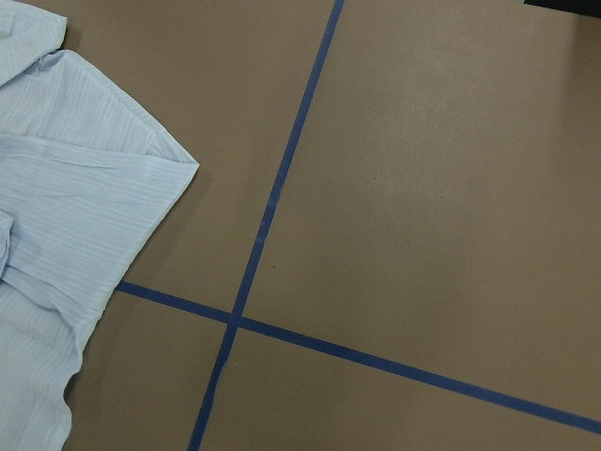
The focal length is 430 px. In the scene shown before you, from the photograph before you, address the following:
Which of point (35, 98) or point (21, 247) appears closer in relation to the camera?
point (21, 247)

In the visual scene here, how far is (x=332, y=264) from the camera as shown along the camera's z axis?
40.7 centimetres

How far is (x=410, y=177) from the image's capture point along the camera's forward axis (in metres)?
0.423

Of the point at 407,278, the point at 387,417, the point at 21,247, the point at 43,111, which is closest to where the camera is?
the point at 387,417

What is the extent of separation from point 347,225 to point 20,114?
373 mm

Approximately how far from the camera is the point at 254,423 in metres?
0.375

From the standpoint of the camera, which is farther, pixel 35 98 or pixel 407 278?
pixel 35 98

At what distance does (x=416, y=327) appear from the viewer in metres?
0.388

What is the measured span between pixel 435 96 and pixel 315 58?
0.432 ft

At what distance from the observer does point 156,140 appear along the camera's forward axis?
449 millimetres

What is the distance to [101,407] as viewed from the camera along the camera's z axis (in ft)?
1.265

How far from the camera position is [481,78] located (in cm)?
44.5

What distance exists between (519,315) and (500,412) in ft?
0.277

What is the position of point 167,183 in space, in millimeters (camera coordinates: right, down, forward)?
(-133, -40, 431)

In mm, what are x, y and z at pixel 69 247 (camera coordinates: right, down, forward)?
(-227, 23, 423)

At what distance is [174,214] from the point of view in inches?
16.92

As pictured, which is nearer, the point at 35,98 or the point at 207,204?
the point at 207,204

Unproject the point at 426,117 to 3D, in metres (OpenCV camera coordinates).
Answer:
(0.126, -0.107, 0.438)

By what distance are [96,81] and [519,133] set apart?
446 millimetres

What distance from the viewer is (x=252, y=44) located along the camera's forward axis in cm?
47.2

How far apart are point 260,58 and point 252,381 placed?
12.88 inches

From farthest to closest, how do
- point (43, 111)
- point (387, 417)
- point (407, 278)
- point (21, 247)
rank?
point (43, 111) → point (21, 247) → point (407, 278) → point (387, 417)

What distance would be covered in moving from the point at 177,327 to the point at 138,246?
86 mm
